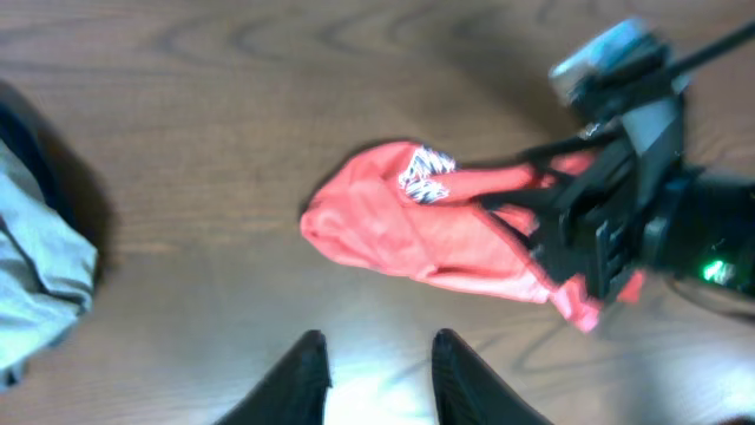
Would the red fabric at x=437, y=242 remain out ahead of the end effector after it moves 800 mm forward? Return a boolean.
false
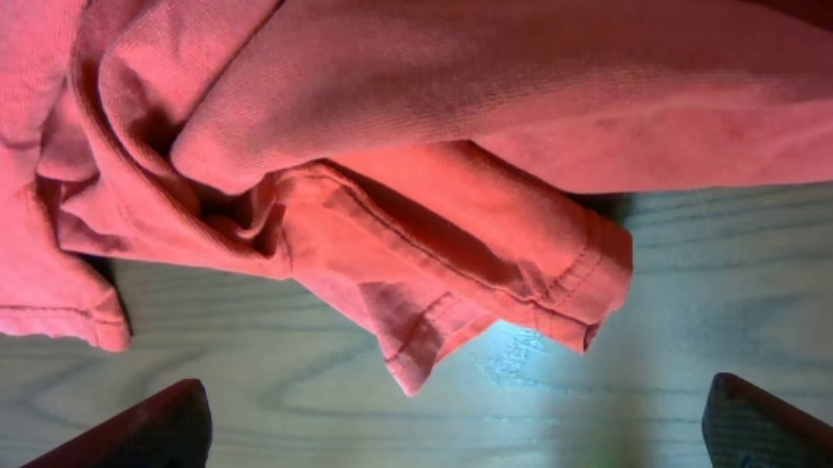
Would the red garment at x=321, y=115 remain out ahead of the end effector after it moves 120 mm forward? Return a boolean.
false
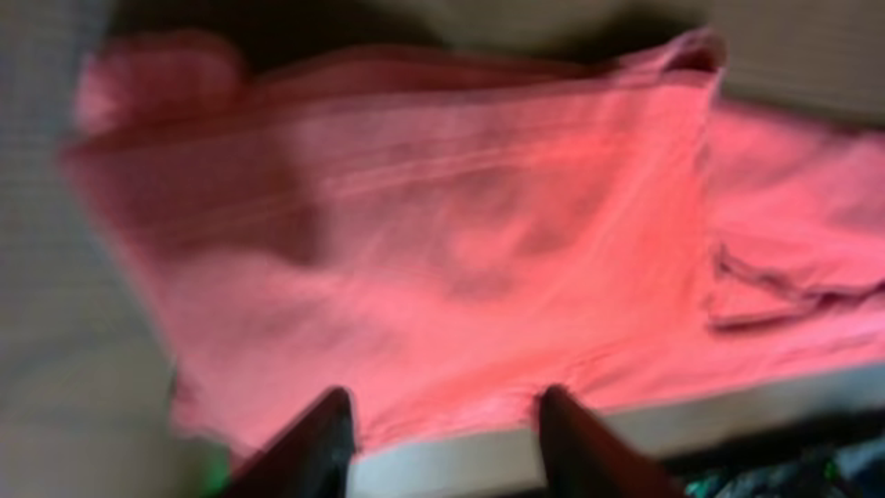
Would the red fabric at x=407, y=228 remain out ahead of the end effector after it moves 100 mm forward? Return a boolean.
false
